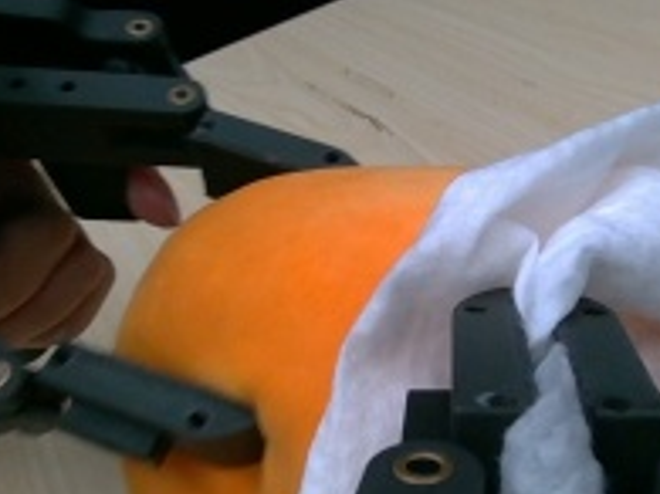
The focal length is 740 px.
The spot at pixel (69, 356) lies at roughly 14.3 centimetres from the camera.
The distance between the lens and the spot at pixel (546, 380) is 8.1 centimetres.
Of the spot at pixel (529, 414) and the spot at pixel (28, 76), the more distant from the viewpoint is the spot at pixel (28, 76).
